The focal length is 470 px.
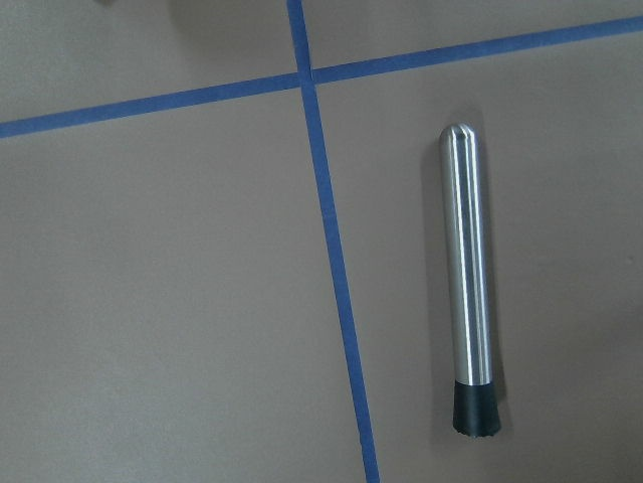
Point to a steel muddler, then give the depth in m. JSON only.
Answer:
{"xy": [468, 292], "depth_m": 0.314}

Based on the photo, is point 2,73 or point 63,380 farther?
point 63,380

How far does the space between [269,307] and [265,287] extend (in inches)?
0.58

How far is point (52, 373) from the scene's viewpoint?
333mm

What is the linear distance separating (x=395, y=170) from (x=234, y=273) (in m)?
0.132

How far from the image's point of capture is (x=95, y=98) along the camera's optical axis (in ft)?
1.019

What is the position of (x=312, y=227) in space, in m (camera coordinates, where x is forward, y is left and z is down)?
(0.324, 0.006, -0.011)

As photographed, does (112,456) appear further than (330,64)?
Yes

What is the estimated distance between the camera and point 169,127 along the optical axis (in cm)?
31.4

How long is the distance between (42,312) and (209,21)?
0.230 meters

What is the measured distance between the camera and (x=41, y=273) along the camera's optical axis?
32.4 cm

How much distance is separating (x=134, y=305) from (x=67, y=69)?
163 mm

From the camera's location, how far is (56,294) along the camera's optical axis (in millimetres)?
326

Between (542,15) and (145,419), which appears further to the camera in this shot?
(145,419)

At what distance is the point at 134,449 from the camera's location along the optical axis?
34.1 centimetres

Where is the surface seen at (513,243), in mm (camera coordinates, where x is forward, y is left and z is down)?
(329, -135, -1)

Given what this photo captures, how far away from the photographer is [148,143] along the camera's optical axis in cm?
31.5

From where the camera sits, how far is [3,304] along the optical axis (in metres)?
0.326
